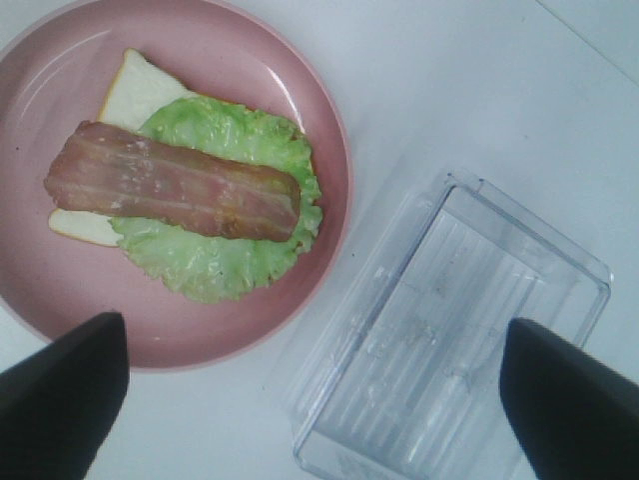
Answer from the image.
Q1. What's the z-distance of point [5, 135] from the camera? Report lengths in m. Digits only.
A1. 0.267

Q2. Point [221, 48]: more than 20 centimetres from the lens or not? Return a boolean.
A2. True

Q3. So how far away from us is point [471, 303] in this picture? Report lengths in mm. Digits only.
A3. 353

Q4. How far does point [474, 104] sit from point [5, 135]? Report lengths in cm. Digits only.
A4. 28.5

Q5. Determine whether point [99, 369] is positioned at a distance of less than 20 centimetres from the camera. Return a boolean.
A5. True

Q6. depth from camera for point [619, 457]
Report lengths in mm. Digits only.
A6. 81

